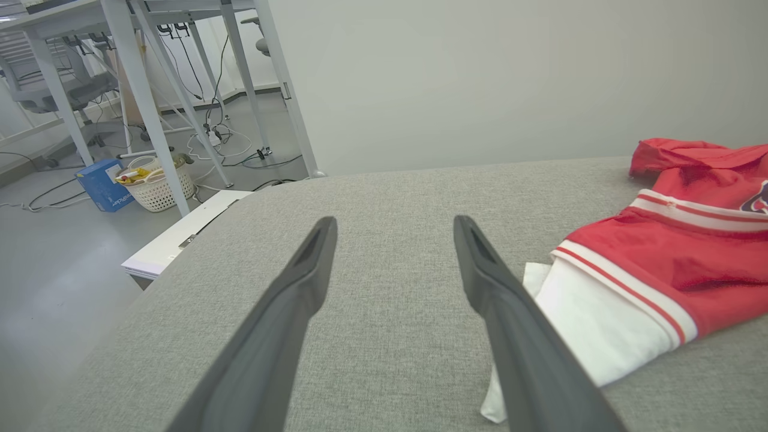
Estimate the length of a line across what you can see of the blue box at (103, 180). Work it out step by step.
Actual size ≈ 21.4 cm
Opposite edges: (94, 163), (119, 208)
Size in pixels = sqrt((119 - 94)^2 + (208 - 163)^2) = 51 px
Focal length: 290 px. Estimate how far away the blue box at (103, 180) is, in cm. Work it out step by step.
Depth = focal length * actual size / size in pixels = 290 * 21.4 / 51 = 121.7 cm
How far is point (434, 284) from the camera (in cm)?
23.1
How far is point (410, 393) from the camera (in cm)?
17.1
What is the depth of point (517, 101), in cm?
55.0
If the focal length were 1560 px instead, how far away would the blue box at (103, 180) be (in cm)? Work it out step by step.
Depth = focal length * actual size / size in pixels = 1560 * 21.4 / 51 = 654.6 cm
